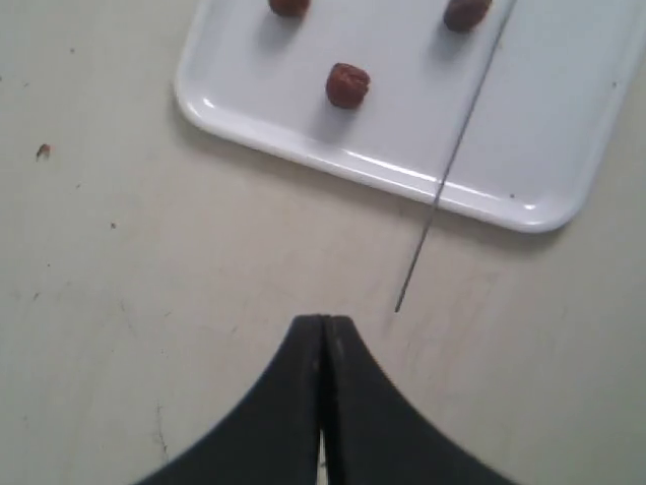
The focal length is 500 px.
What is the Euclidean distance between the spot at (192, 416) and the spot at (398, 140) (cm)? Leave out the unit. 22.3
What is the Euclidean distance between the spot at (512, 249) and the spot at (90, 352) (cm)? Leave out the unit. 28.1
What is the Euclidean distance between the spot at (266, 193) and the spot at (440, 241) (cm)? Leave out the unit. 11.4
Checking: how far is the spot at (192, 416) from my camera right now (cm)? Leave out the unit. 33.6
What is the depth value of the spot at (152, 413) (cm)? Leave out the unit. 33.9
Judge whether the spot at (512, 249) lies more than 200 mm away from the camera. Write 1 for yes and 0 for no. 1
